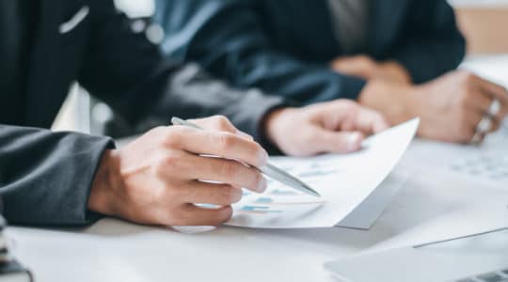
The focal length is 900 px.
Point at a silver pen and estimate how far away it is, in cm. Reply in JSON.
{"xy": [265, 168], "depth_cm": 82.1}
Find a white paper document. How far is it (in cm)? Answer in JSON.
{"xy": [327, 181], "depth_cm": 91.1}
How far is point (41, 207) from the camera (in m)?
0.830
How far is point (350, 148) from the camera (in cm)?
101.9
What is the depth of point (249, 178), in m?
0.819
